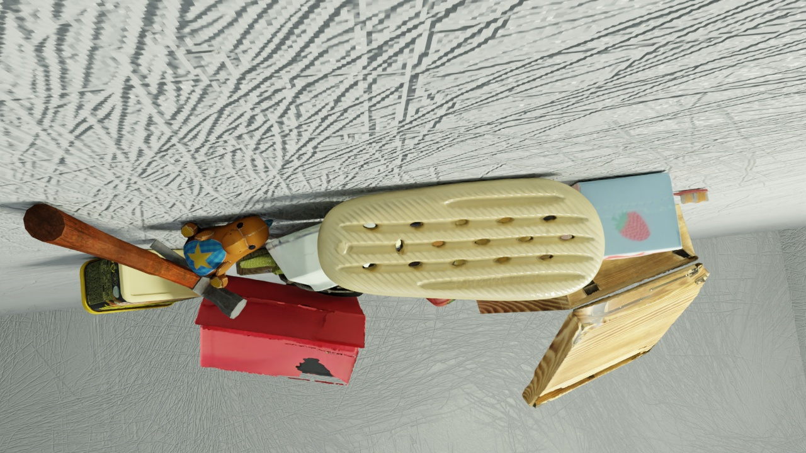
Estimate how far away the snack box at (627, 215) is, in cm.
60.1
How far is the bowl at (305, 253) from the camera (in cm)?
57.5
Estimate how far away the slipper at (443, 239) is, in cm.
52.9
